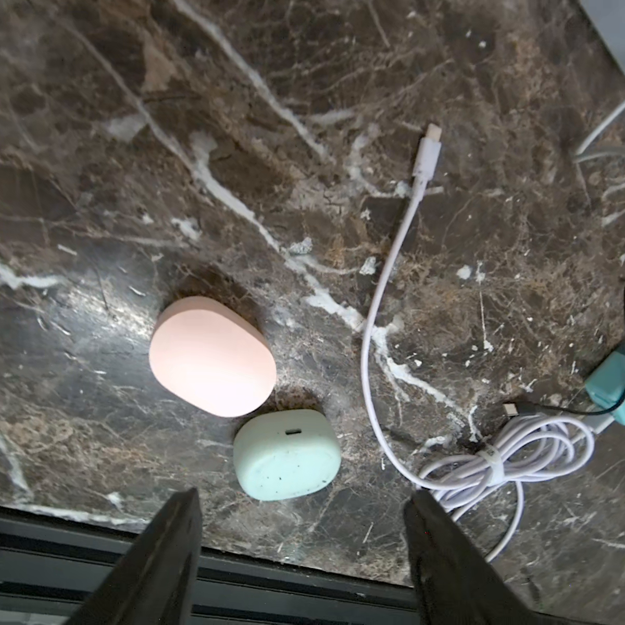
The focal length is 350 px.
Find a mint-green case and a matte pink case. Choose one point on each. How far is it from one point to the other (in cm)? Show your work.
Mint-green case: pixel (286, 454), depth ≈ 17.7 cm
Matte pink case: pixel (212, 357), depth ≈ 15.2 cm
Difference across the image ≈ 5.8 cm
Depth difference = 17.7 − 15.2 = 2.5 cm
Total distance = √(difference across the image² + depth difference²) = √(5.8² + 2.5²) = 6.3 cm
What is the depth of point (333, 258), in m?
0.18
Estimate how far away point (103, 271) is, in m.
0.15
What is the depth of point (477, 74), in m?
0.17
